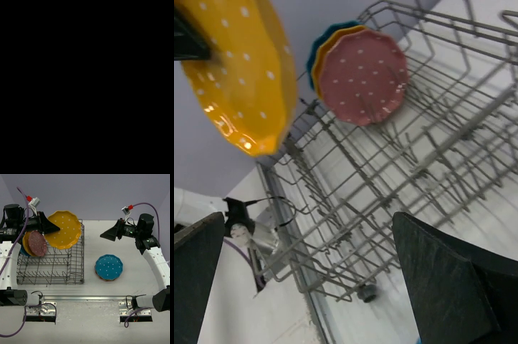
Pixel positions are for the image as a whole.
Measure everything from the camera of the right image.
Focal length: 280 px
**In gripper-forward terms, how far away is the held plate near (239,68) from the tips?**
~16.2cm

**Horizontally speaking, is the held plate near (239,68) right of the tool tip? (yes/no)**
no

